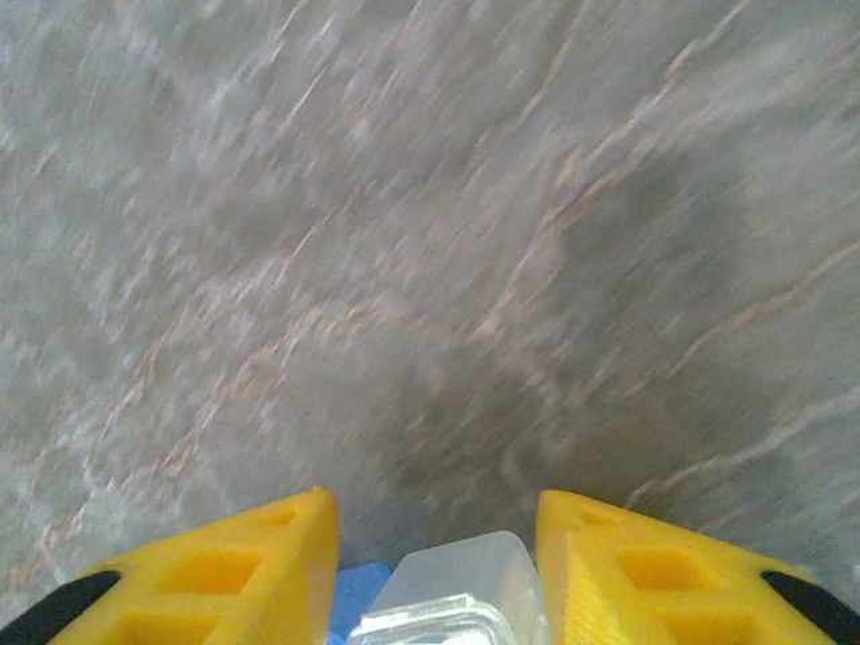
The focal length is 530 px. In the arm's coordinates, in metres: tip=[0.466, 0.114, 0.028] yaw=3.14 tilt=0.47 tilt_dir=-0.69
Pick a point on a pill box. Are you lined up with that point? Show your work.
Pill box: at (450, 591)
Where the gripper would land: (451, 497)
Error right in the picture: about 0.004 m
Error up in the picture: about -0.011 m
Picture right, in the arm's axes = (cos(yaw), sin(yaw)) = (cos(3.14), sin(3.14)) = (-1.000, 0.002)
Picture up, in the arm's axes = (-sin(yaw), cos(yaw)) = (-0.002, -1.000)
Move = error right * picture right + error up * picture up = 0.004 * (-1.000, 0.002) + (-0.011) * (-0.002, -1.000) = (-0.004, 0.011) m
New position = tip + move = (0.466, 0.114) + (-0.004, 0.011) = (0.462, 0.125) m
Distance to move = sqrt((-0.004)^2 + 0.011^2) = 0.012 m
Lined up (within 0.02 m)? 0.012 < 0.02, so yes
